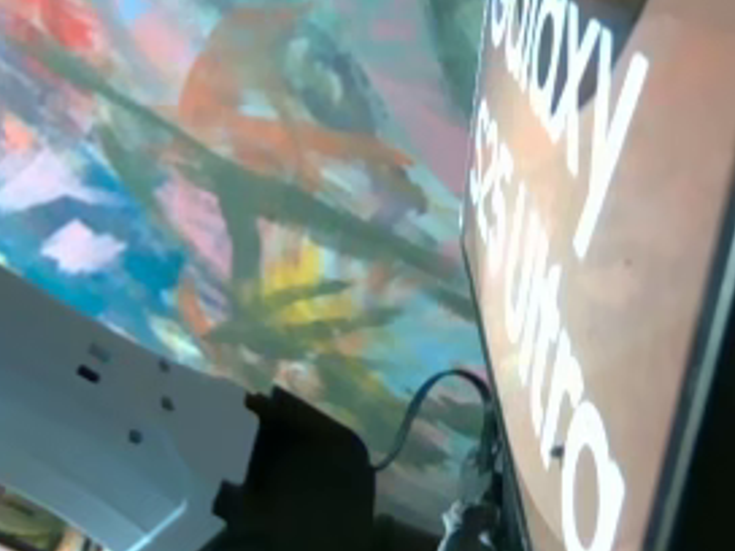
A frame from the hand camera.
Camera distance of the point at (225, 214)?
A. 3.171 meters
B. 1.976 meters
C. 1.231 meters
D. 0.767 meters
C
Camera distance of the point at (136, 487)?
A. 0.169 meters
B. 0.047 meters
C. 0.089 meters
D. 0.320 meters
D
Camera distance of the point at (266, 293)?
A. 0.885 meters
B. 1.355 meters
B
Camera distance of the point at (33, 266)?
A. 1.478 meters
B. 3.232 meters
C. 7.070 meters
A
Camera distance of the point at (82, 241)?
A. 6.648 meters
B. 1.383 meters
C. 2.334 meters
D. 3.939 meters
B
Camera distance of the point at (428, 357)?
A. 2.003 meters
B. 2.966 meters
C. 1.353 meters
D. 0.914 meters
C
